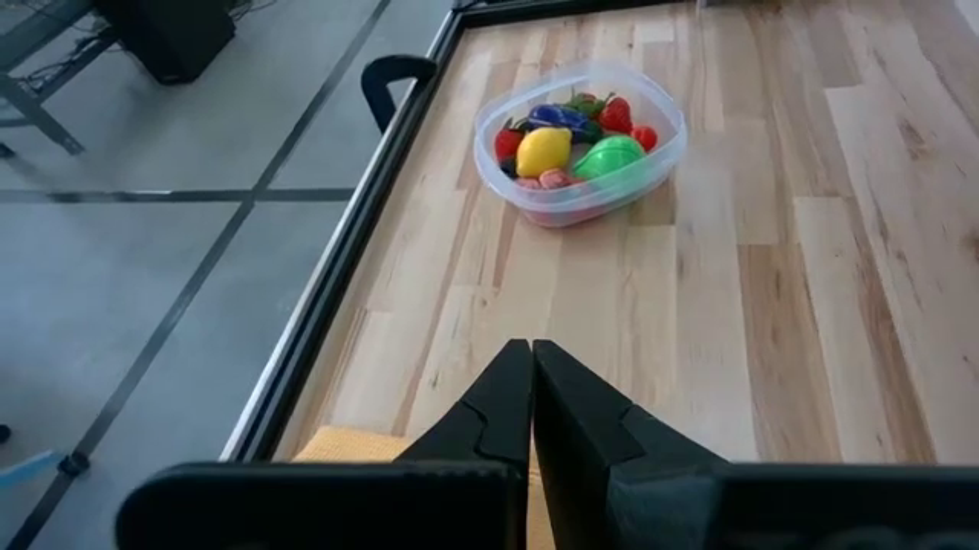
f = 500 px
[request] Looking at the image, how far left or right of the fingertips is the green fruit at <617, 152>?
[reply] 0.090 metres to the right
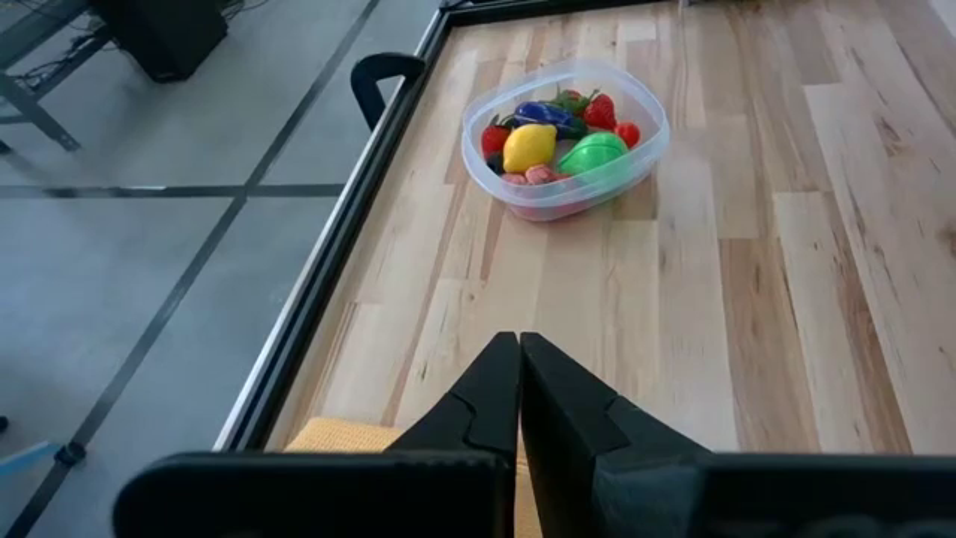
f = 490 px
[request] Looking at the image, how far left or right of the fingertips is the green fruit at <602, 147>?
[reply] 0.090 metres to the right
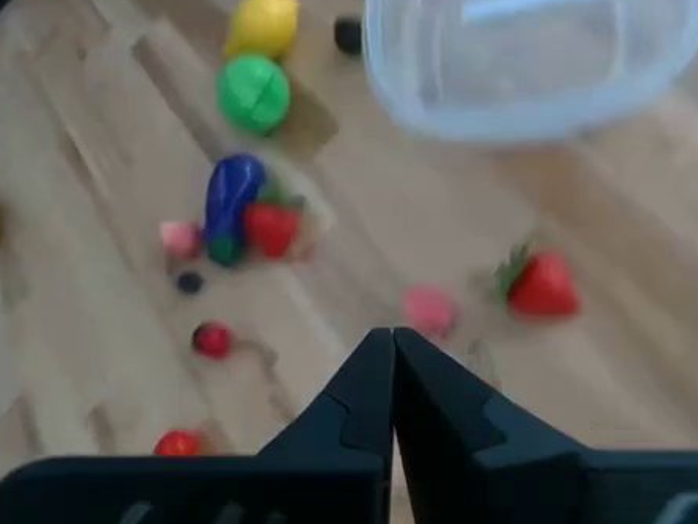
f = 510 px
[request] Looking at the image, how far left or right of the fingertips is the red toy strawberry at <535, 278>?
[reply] 0.076 metres to the right
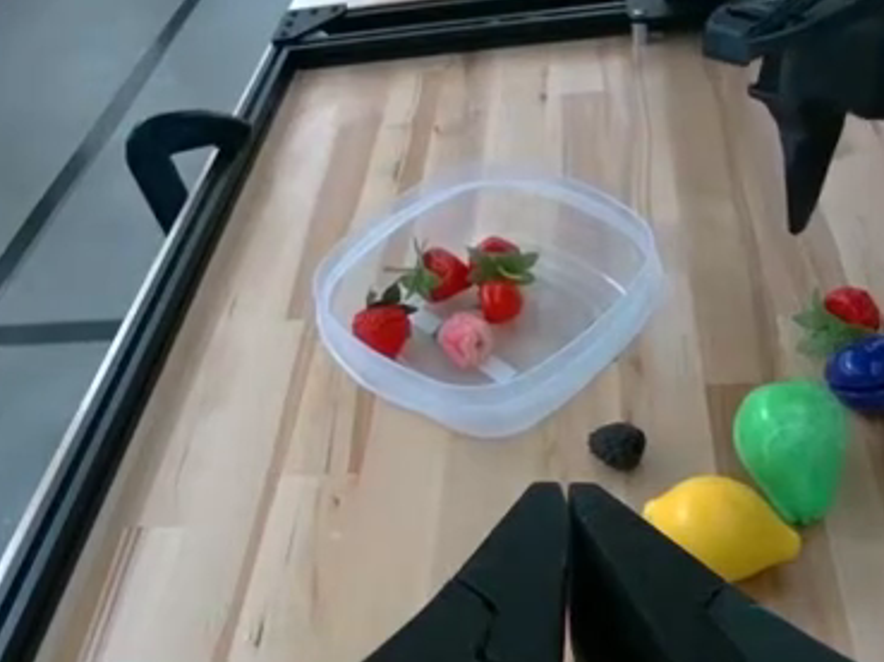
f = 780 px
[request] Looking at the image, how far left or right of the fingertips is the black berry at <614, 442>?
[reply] 0.042 metres to the right
